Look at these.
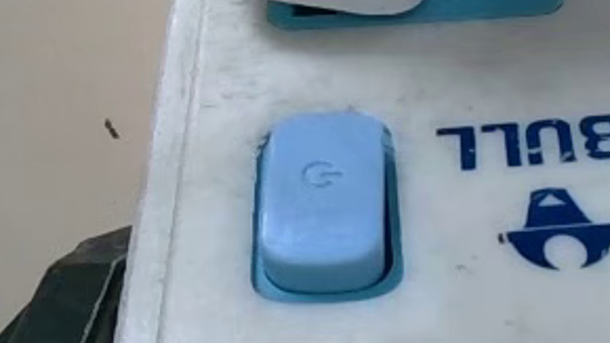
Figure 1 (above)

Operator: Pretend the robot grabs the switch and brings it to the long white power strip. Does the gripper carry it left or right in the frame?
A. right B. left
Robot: A
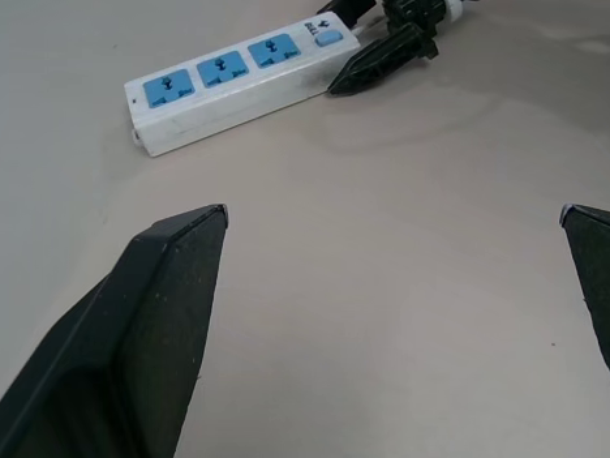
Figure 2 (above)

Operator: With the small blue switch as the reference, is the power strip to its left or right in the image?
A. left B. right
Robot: A
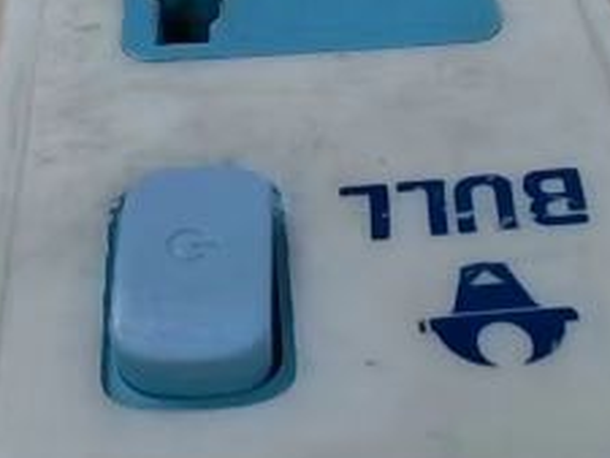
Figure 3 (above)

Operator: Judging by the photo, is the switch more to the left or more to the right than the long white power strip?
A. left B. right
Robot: A
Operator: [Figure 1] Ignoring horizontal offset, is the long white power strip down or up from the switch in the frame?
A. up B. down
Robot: B
